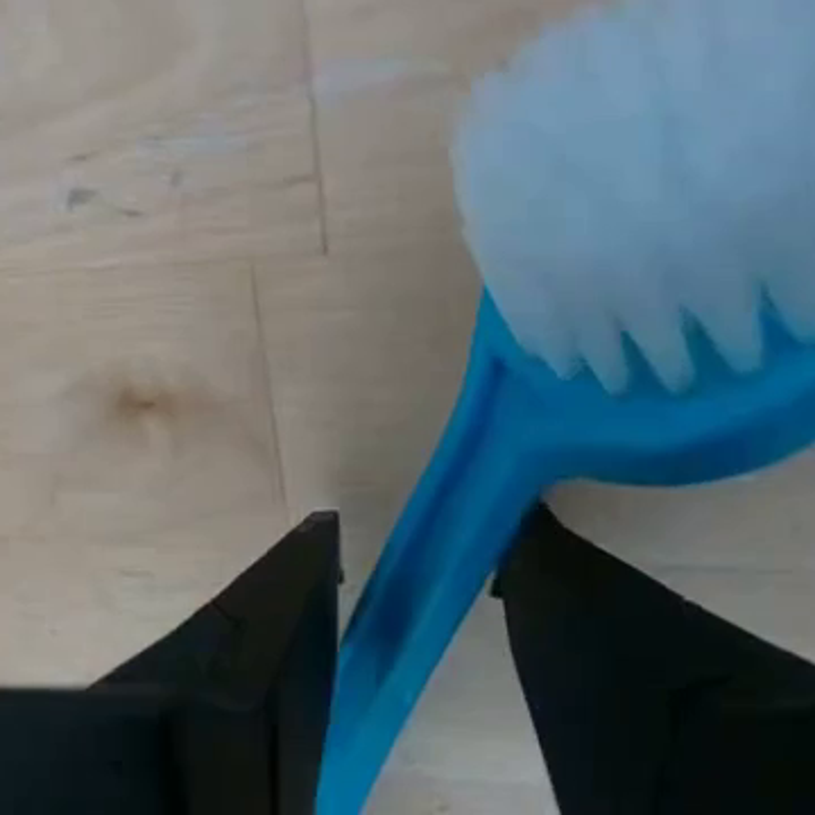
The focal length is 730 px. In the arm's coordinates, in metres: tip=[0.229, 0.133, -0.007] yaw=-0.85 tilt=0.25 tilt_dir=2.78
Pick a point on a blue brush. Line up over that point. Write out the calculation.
Blue brush: at (524, 490)
Going straight down, the gripper lands at: (414, 535)
Offset right in the picture ≈ 0.013 m
Offset up in the picture ≈ 0.023 m
Picture right, in the arm's axes = (cos(yaw), sin(yaw)) = (cos(-0.85), sin(-0.85)) = (0.660, -0.751)
Picture up, in the arm's axes = (-sin(yaw), cos(yaw)) = (0.751, 0.660)
Move = offset right · picture right + offset up · picture up = 0.013 · (0.660, -0.751) + 0.023 · (0.751, 0.660) = (0.026, 0.005) m
Target = tip + move = (0.229, 0.133) + (0.026, 0.005) = (0.255, 0.138) m
Distance to move = √(0.026² + 0.005²) = 0.026 m
Already lined up (within 0.02 m)? 0.026 ≥ 0.02, so no
